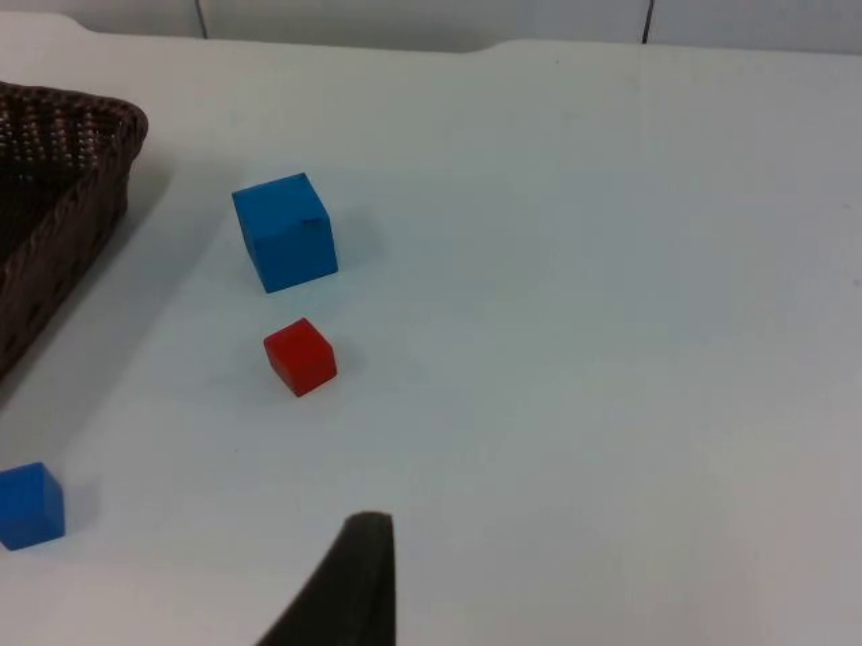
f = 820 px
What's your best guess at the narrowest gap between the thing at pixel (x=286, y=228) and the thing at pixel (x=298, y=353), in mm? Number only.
55

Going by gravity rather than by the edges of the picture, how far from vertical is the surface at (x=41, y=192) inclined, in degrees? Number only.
88

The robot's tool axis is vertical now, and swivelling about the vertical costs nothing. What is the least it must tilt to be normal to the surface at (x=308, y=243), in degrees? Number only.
88

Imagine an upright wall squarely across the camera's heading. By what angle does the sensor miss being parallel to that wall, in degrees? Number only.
48

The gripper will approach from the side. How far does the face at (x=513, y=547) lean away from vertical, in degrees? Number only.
90

